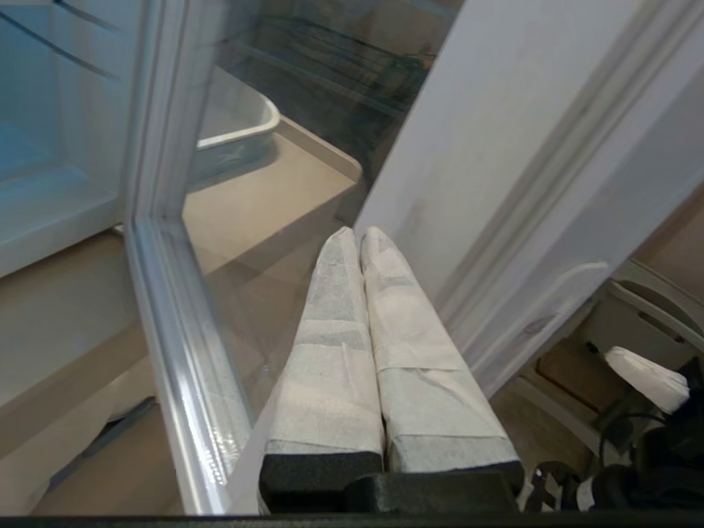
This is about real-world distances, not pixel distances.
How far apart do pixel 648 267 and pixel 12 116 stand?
197.4 cm

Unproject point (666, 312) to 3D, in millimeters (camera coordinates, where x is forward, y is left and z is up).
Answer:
(1530, -962, -150)

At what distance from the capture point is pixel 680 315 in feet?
5.12

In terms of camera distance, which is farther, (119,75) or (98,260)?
(98,260)

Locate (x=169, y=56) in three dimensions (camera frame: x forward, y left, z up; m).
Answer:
(0.372, 0.146, 0.165)

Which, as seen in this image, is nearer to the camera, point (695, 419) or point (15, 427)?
point (15, 427)

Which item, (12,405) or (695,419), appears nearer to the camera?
(12,405)

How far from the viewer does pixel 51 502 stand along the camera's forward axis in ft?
2.36

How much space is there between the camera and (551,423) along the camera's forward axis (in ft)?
6.58

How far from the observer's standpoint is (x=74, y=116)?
0.43 metres

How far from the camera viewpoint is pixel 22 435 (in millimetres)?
402

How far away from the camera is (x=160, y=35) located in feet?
1.18

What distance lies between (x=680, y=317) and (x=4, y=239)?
176.3cm

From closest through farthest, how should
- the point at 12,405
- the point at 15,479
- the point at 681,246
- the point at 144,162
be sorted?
the point at 12,405, the point at 144,162, the point at 15,479, the point at 681,246

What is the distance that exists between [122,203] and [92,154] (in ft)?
0.18

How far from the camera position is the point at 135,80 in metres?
0.39

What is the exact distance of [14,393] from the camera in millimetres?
349

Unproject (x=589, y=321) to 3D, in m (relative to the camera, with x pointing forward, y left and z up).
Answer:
(1.587, -0.760, -0.185)

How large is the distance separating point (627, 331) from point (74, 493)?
5.071 ft

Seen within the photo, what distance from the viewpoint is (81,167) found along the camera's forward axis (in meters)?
0.46

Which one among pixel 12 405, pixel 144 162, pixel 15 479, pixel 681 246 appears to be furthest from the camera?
pixel 681 246

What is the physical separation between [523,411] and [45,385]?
1.94 meters

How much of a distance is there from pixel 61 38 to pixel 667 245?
1961 mm
